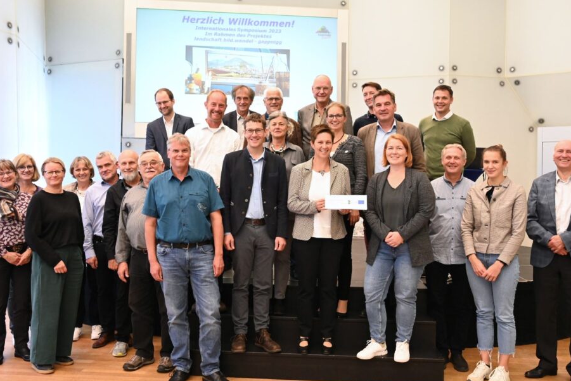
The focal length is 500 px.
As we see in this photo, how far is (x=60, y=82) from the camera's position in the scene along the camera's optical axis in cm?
740

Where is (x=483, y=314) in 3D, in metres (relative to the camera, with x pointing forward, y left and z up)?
(3.52, -1.40, -0.87)

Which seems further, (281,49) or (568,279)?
(281,49)

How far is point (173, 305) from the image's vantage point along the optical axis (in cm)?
343

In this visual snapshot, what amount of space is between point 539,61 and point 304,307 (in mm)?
5666

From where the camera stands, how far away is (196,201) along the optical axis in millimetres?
3350

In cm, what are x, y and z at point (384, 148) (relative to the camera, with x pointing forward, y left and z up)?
(348, -69, 29)

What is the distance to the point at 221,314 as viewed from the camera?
12.9ft

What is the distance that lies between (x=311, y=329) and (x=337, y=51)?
4.79 m

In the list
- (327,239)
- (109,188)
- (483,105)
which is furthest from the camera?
(483,105)

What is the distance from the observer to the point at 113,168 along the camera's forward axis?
4.43 metres

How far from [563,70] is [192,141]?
564 cm

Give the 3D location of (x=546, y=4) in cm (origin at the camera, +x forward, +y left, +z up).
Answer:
(709, -368, 262)

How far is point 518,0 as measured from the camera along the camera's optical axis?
7.17m

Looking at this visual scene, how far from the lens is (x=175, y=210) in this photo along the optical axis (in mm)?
3331

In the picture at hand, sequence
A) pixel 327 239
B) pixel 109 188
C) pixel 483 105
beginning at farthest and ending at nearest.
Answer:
pixel 483 105 > pixel 109 188 > pixel 327 239

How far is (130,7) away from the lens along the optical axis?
7179mm

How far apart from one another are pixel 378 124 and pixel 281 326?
172 centimetres

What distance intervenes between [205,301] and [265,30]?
16.2 ft

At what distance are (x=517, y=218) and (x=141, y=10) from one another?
5.90 meters

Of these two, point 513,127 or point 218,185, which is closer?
point 218,185

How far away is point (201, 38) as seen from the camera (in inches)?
285

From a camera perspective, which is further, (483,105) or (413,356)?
(483,105)
